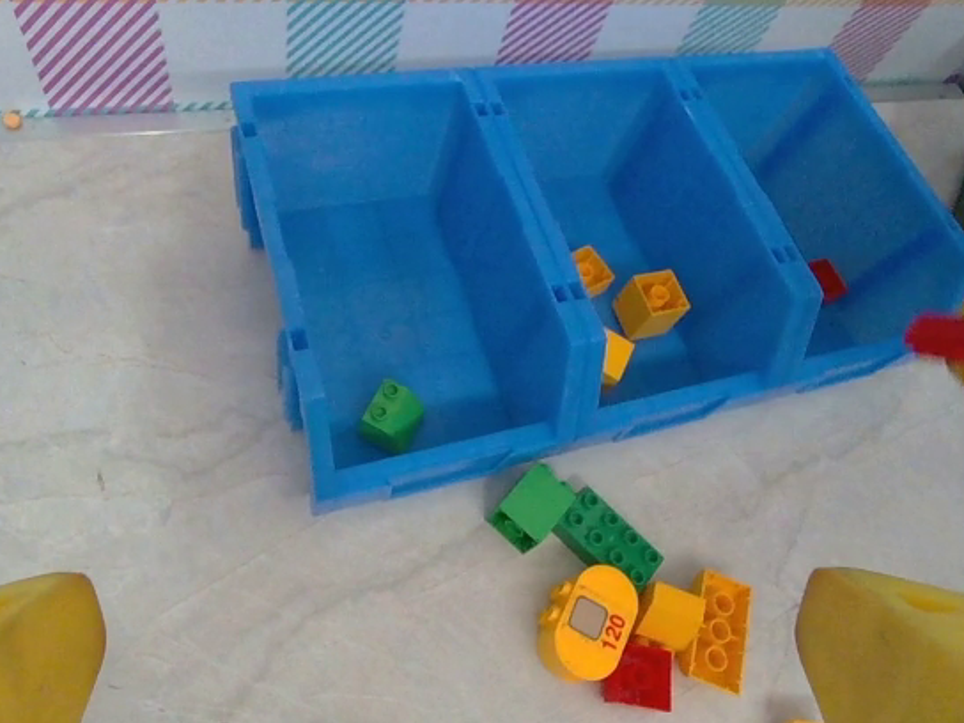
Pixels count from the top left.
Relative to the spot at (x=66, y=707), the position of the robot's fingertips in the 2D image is higher.
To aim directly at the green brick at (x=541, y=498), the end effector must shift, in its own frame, down.
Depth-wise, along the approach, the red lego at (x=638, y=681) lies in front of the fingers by 0.197 metres.
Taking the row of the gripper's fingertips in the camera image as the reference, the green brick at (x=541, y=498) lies above it.
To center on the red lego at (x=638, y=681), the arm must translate right.
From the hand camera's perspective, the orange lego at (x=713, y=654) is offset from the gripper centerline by 0.265 metres down.
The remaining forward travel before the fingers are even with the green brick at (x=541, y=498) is 0.260 metres.
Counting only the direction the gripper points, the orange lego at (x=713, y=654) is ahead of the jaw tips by 0.214 metres.
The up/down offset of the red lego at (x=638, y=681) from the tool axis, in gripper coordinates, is 0.265 metres down.
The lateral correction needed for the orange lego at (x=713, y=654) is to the right.
